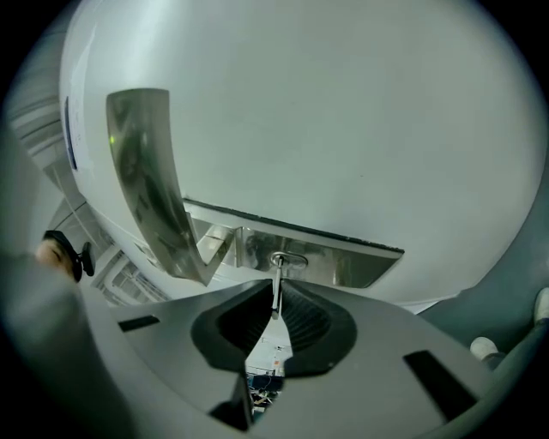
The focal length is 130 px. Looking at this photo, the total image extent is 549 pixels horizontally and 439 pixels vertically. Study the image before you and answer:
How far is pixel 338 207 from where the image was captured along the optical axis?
0.132 metres

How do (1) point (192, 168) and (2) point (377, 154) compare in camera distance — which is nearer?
(2) point (377, 154)

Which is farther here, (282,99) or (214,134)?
(214,134)

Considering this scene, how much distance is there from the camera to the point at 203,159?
0.414 ft

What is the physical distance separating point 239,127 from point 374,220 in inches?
6.94

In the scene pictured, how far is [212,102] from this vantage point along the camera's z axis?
92 millimetres

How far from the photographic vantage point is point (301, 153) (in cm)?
11.0

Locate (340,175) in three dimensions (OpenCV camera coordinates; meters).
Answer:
(0.063, -0.040, 0.114)

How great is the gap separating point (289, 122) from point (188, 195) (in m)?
0.151

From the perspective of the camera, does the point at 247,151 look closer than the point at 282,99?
No

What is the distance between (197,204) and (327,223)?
0.539 feet

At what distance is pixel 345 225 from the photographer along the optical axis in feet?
0.467

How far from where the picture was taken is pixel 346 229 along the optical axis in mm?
145

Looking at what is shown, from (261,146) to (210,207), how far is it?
9.8cm

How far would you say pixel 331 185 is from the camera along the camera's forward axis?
12.1cm

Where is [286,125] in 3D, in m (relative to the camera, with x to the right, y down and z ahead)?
(0.009, -0.079, 0.099)

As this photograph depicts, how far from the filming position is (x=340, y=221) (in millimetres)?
141
